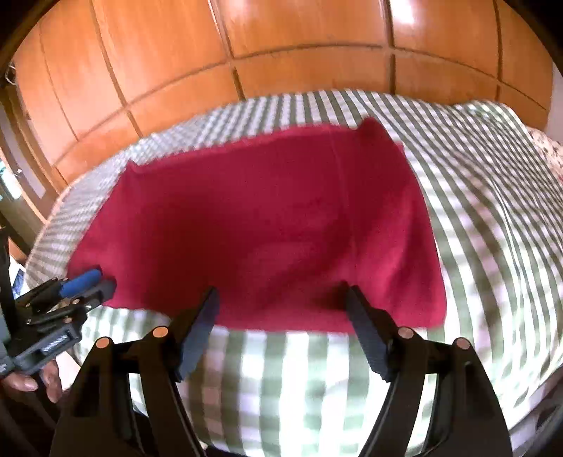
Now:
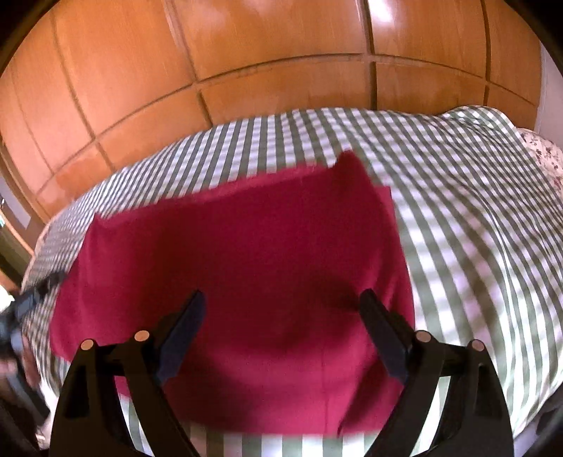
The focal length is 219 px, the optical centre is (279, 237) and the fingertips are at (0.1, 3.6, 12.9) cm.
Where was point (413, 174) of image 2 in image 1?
[425, 146]
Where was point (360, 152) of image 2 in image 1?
[380, 122]
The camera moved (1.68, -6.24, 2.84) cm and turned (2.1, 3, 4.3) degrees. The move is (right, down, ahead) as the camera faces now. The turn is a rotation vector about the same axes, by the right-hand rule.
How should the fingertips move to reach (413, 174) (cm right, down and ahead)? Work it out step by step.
Match in image 1: (425, 146)
Lens distortion: too large to triangulate
Estimated depth: about 25.1 cm
Right of the camera: about 18.5 cm
Down from the camera: about -8.7 cm
From the fingertips = (right, down, depth) - fingertips = (18.5, -8.7, 25.1) - (0.1, 3.6, 12.9) = (18.4, -12.3, 12.2) cm
Would the fingertips close on that exact spot? no
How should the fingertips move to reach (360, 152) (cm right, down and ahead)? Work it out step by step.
Match in image 1: (380, 122)
Lens distortion: too large to triangulate
Estimated depth: about 28.1 cm
Right of the camera: about 11.5 cm
Down from the camera: about -12.1 cm
From the fingertips = (right, down, depth) - fingertips = (11.5, -12.1, 28.1) - (0.1, 3.6, 12.9) = (11.4, -15.7, 15.2) cm
Would the fingertips close on that exact spot? no
